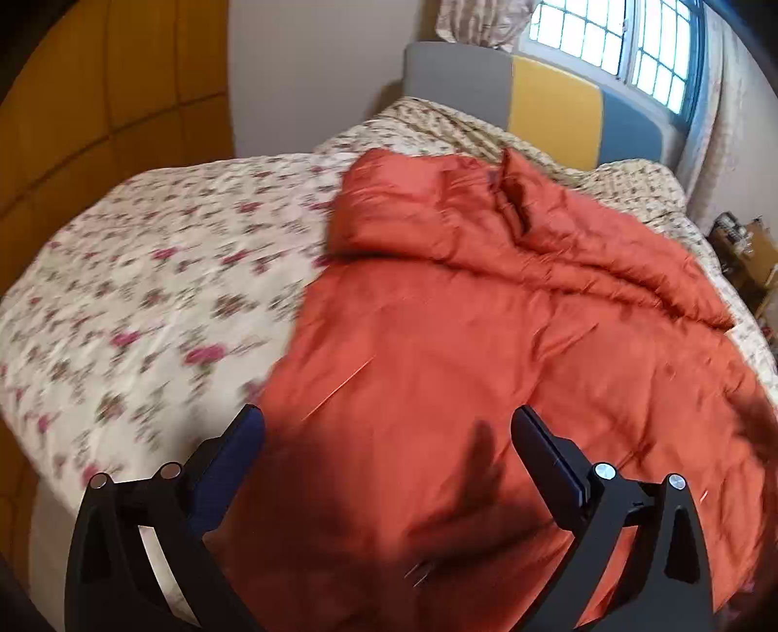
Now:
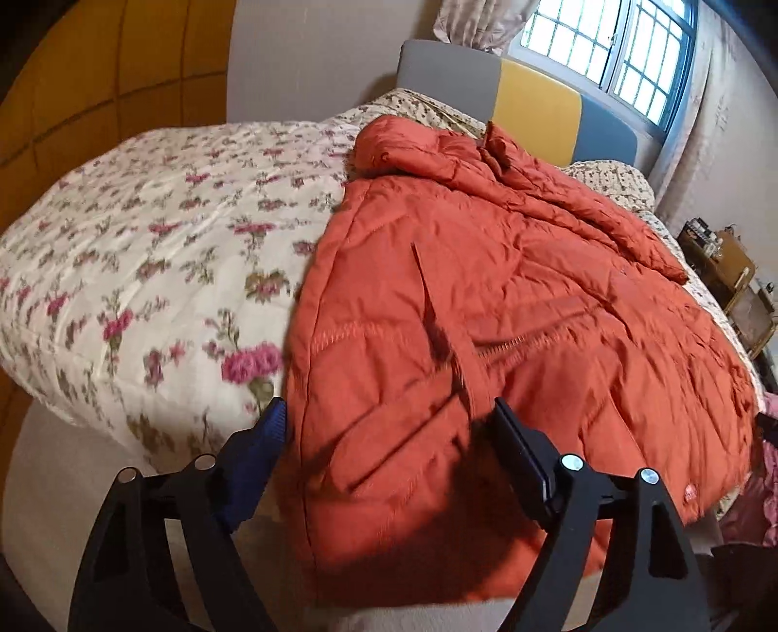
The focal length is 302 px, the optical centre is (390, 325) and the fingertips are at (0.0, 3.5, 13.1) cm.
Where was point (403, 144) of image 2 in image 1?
[383, 210]
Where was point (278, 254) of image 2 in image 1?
[224, 407]
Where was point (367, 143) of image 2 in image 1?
[343, 204]
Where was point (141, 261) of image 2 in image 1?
[101, 395]
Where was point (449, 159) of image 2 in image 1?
[447, 224]
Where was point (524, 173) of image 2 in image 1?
[550, 231]
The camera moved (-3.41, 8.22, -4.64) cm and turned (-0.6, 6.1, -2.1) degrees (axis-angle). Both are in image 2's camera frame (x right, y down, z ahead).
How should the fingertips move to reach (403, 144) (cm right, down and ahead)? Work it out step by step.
In image 1: (383, 210)
Lens distortion: too large to triangulate
Depth by eye ≈ 23.6 cm
Right of the camera ≈ 1.2 cm
Down from the camera ≈ -16.3 cm
Offset = (right, down, depth) − fingertips = (1.2, -16.3, 23.6) − (0.0, 3.5, 13.1) = (1.2, -19.8, 10.5) cm
Would closing now pinch that exact spot? no
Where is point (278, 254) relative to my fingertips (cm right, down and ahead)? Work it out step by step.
In image 1: (224, 407)
Lens distortion: too large to triangulate
Depth by eye ≈ 17.6 cm
Right of the camera ≈ -7.0 cm
Down from the camera ≈ -4.5 cm
Offset = (right, down, depth) − fingertips = (-7.0, -4.5, 17.6) − (0.0, 3.5, 13.1) = (-7.0, -8.0, 4.5) cm
Would closing now pinch that exact spot? no
